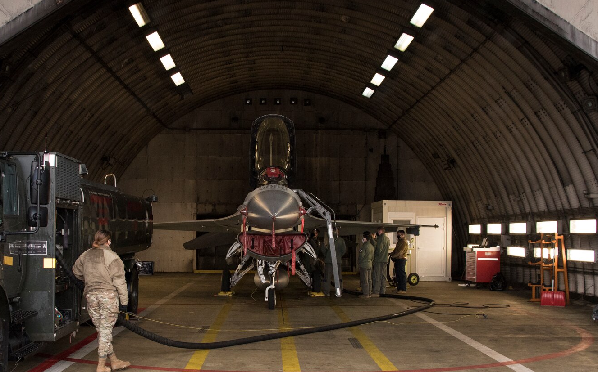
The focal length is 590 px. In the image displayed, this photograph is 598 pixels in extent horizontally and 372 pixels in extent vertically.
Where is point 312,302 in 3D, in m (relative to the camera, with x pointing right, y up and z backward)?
(0.34, -2.99, -14.88)

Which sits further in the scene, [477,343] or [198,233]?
[198,233]

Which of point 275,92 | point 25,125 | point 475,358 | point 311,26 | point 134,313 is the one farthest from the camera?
point 275,92

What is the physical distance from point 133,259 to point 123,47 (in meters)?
6.18

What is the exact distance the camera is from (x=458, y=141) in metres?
19.2

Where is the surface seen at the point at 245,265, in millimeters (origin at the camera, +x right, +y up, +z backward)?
(-1488, -2238, -16323)

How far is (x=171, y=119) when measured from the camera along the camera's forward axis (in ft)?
78.9

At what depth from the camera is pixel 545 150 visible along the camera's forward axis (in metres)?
14.9

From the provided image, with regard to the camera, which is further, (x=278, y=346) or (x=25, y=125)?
(x=25, y=125)

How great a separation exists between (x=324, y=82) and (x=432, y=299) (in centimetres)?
1054

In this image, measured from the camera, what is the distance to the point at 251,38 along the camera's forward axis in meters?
18.7

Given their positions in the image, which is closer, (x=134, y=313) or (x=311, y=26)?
(x=134, y=313)

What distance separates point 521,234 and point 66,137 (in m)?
13.6

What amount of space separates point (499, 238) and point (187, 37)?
11572 mm

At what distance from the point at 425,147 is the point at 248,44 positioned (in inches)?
307

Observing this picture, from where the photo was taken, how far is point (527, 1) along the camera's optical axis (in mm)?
8976

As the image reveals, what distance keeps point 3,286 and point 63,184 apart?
5.16 feet

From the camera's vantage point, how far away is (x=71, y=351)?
8444 millimetres

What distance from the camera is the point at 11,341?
6281 mm

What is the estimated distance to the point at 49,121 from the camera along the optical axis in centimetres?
1545

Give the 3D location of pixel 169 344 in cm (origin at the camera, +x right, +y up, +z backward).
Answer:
(-171, -210, -765)

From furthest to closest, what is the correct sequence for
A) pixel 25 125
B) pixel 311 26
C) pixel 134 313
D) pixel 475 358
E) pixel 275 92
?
pixel 275 92 > pixel 311 26 > pixel 25 125 > pixel 134 313 > pixel 475 358

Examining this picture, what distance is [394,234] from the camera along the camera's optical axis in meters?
20.9
